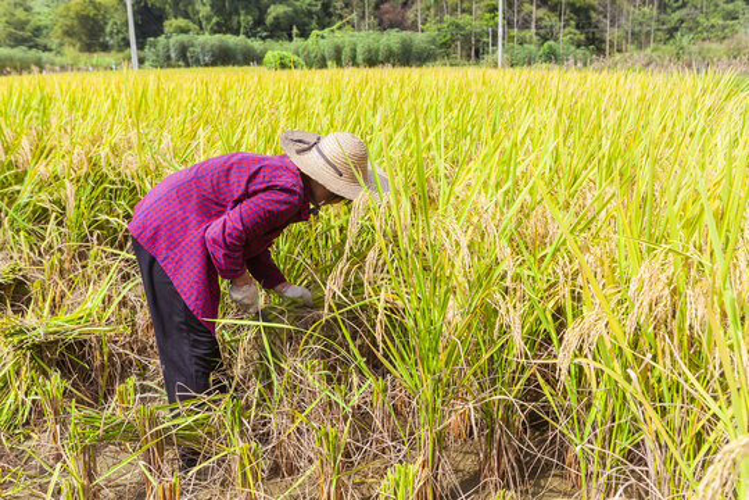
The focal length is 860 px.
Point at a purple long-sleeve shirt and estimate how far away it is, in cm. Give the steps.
Location: (219, 224)
Edges: (161, 264), (298, 170)
Size in pixels = √((298 − 161)² + (264 − 170)²) = 166 px
True size ≈ 56.7 cm
Distance from the camera = focal length × true size ÷ size in pixels = 860 × 56.7 ÷ 166 = 293.7 cm
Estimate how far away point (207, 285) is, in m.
2.951
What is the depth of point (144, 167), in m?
3.826
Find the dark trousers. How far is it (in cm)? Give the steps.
Location: (178, 334)
Edges: (133, 238), (201, 393)
Size in pixels = √((201 − 133)² + (393 − 238)²) = 169 px
True size ≈ 59.9 cm
Distance from the camera = focal length × true size ÷ size in pixels = 860 × 59.9 ÷ 169 = 304.8 cm
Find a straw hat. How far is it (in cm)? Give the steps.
Location: (334, 161)
Edges: (282, 135), (389, 189)
Size in pixels = √((389 − 282)² + (189 − 135)²) = 120 px
True size ≈ 39.8 cm
Distance from the camera = focal length × true size ÷ size in pixels = 860 × 39.8 ÷ 120 = 285.2 cm
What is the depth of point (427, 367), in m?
2.693
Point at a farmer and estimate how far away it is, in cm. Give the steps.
Location: (233, 240)
Edges: (156, 338), (336, 132)
Size in pixels = √((336 − 156)² + (338 − 132)²) = 274 px
True size ≈ 93.4 cm
Distance from the camera = focal length × true size ÷ size in pixels = 860 × 93.4 ÷ 274 = 293.2 cm
